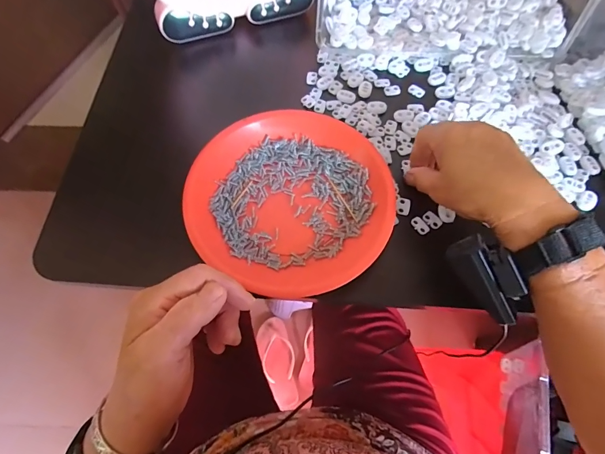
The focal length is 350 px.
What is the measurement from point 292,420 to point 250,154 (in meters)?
0.293

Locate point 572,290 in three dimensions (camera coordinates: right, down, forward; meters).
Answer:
(0.185, 0.043, 0.249)

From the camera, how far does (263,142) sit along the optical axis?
1.238 ft

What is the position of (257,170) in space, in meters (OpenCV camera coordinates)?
(-0.048, -0.060, 0.371)

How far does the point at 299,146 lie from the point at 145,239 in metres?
0.255

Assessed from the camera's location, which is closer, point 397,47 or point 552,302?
point 552,302

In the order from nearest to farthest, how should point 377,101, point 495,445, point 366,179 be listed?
point 366,179 → point 377,101 → point 495,445

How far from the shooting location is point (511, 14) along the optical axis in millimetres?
430

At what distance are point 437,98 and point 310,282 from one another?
10.65 inches

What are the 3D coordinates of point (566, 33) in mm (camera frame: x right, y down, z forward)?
(305, -224, 420)

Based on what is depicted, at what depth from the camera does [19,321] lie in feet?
5.028

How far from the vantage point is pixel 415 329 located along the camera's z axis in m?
1.138

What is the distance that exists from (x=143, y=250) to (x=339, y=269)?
29.1 centimetres

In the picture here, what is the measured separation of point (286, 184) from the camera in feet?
1.203

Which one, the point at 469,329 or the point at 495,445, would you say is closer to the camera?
the point at 495,445

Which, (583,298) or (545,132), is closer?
(583,298)

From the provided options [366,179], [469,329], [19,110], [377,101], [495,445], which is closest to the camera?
[366,179]

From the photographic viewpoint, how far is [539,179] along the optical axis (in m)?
0.277

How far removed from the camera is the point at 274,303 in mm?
1050

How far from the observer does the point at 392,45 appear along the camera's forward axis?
445 mm

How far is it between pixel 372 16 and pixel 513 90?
7.67 inches

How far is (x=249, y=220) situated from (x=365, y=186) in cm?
12.0

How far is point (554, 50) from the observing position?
16.87 inches
